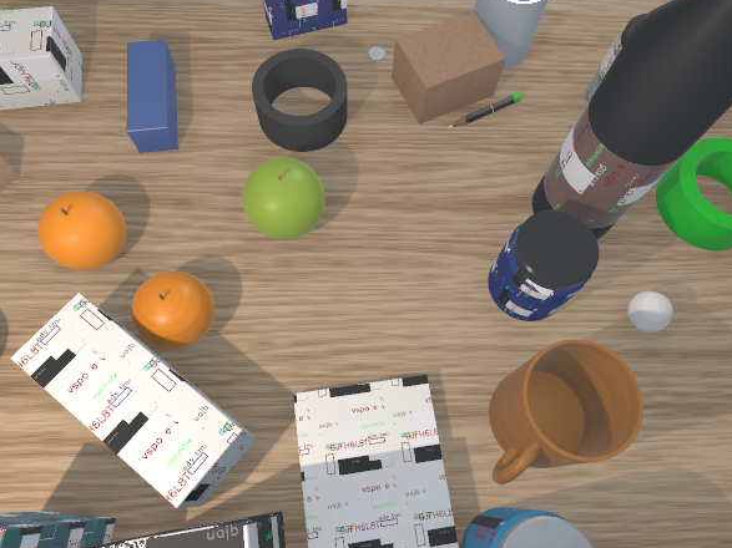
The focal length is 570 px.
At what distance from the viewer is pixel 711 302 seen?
22.65 inches

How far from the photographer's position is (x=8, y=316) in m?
0.550

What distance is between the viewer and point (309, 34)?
0.685 metres

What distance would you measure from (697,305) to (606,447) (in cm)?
22.4

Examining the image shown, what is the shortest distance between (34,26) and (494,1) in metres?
0.474

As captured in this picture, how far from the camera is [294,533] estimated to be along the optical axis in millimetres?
488

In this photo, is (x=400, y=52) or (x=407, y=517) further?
(x=400, y=52)

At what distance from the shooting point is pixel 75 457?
506mm

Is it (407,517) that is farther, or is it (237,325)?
(237,325)

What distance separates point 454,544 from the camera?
0.473 metres

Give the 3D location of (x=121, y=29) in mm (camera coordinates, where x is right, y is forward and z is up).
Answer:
(-289, 679, 290)

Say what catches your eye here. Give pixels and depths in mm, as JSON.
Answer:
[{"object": "box", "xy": [28, 59], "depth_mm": 572}, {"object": "jar", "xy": [543, 265], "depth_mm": 474}]

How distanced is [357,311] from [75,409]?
0.254 meters

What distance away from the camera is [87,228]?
20.29 inches

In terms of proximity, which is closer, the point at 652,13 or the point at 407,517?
the point at 652,13

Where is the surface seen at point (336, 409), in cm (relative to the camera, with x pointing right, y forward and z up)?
(-2.7, 51.0, -12.1)

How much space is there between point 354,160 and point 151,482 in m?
0.372

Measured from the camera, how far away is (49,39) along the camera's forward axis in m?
0.580
